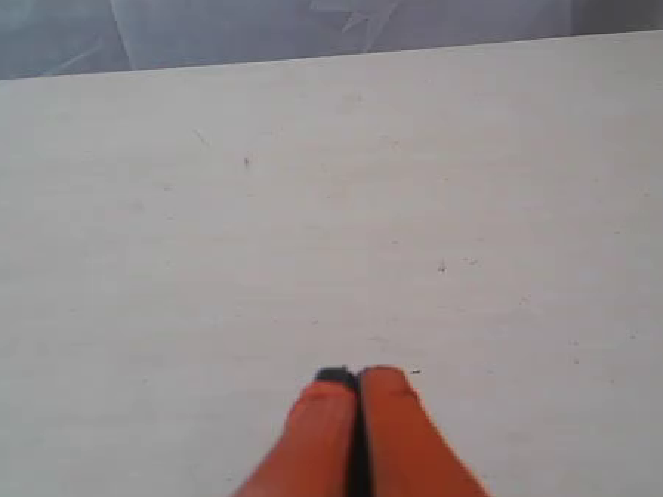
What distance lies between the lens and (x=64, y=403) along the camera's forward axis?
355mm

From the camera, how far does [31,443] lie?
338 millimetres

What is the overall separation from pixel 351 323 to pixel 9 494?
169 millimetres

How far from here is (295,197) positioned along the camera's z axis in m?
0.478

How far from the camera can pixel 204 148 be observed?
542mm

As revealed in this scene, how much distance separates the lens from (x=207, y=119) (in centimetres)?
58.0

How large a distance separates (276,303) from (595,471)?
0.588ft

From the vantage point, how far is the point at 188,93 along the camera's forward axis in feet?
2.039

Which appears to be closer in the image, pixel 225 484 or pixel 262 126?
pixel 225 484

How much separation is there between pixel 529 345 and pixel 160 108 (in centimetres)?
37.9

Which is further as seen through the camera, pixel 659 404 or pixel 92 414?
pixel 92 414

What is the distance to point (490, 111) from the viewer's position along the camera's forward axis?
1.800ft

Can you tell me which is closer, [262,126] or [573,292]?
[573,292]

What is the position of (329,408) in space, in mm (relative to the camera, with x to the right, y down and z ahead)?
(0, 22, 101)

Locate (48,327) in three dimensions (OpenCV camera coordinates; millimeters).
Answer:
(-150, 42, 399)

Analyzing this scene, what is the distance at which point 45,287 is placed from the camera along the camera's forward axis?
426 millimetres

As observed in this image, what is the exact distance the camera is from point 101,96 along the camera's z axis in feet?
2.073

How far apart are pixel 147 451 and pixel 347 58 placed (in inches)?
16.90

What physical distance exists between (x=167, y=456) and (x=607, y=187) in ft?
1.002

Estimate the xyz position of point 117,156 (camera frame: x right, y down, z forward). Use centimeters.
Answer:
(-15.7, -6.8, 54.4)

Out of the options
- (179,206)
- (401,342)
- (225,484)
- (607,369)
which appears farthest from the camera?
(179,206)

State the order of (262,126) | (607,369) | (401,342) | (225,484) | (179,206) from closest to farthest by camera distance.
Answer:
(225,484), (607,369), (401,342), (179,206), (262,126)

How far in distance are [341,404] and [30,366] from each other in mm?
317
